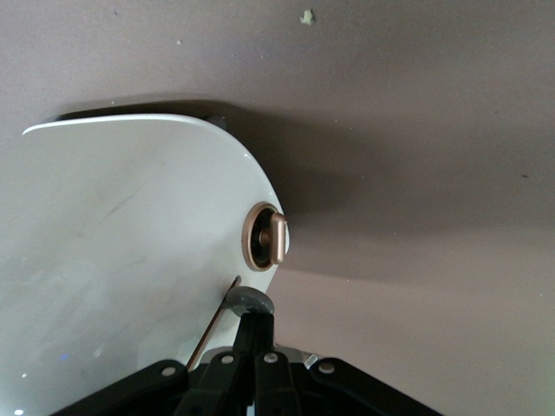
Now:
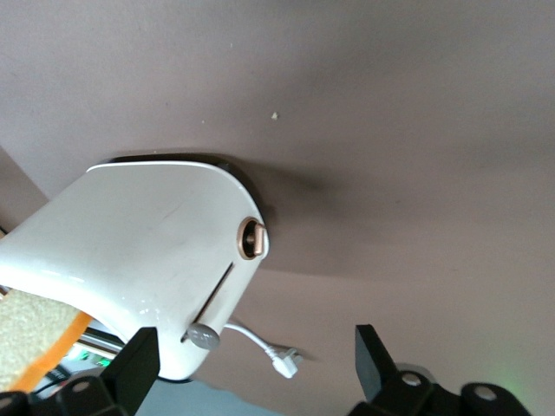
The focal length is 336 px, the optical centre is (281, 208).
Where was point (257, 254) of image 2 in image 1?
[274, 262]
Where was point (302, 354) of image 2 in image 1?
hidden
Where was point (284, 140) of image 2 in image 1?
[321, 68]
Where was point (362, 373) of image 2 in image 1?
on the gripper
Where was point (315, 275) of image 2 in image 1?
[354, 280]
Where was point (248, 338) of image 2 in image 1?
hidden
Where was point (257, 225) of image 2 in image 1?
[275, 217]
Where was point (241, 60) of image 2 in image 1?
out of view
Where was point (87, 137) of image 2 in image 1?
[15, 84]
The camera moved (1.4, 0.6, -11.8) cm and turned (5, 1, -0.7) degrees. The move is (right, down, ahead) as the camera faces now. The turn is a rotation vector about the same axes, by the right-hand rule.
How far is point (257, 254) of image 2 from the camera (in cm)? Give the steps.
In image 1: (274, 262)
Lens distortion: small
Corrected for the turn = (274, 262) rotated by (-5, -1, 0.7) degrees = (267, 292)
Shift in y = 292 - 254 = 38 px
Pixels from centre = 292 - 208 = 84 px
Depth = (focal length · move down - pixels from centre · move ahead) / shift = (336 · 0.6 - 84 · (-11.8)) / 38 = (201.6 - (-991.2)) / 38 = 1192.8 / 38 = 31.4 cm
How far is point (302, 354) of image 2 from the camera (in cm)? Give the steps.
In image 1: hidden, so can't triangulate
Depth ≈ 52.7 cm
